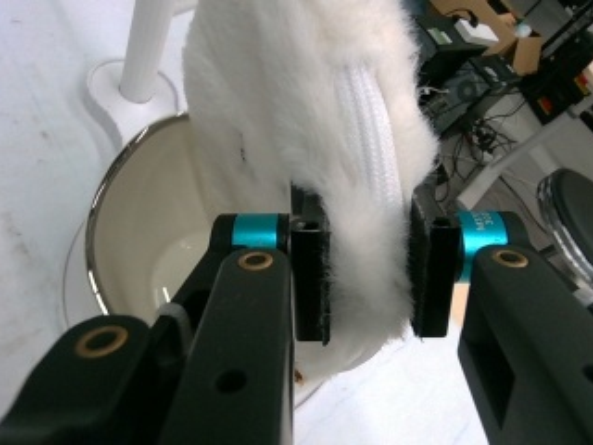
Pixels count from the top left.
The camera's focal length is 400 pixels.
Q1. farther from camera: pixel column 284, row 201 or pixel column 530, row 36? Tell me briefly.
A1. Pixel column 530, row 36.

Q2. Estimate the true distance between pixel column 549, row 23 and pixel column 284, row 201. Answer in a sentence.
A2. That's roughly 2.96 m.

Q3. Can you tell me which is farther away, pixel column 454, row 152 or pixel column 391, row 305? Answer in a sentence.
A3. Pixel column 454, row 152 is more distant.

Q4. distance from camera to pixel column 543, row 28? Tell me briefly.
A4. Roughly 2.35 m from the viewpoint.

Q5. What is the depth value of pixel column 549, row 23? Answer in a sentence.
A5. That's 2.33 m.

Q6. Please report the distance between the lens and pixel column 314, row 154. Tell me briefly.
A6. About 0.10 m from the camera.

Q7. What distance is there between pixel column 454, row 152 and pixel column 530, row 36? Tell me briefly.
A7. Somewhere around 1.00 m.

